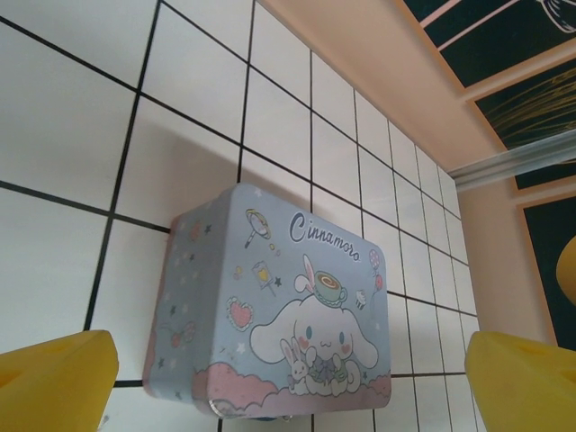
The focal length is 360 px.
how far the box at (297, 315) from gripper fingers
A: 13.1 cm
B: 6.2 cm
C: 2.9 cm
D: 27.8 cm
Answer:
A
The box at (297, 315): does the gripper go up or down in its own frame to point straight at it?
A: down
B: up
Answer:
A
